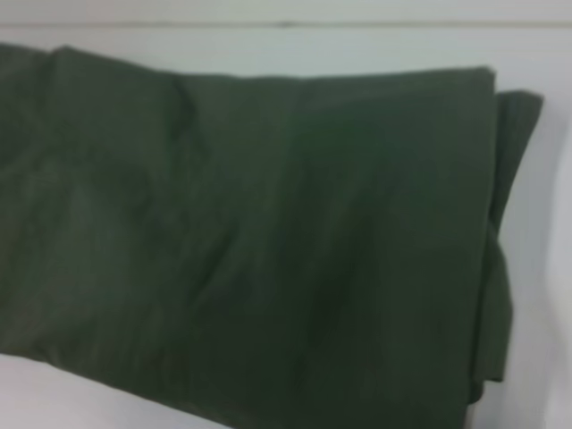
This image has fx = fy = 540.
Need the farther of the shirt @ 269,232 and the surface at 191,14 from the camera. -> the surface at 191,14
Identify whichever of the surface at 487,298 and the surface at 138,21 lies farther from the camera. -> the surface at 138,21
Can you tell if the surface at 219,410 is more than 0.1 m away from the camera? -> yes
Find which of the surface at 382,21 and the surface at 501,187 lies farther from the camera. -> the surface at 382,21
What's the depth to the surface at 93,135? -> 0.377 m
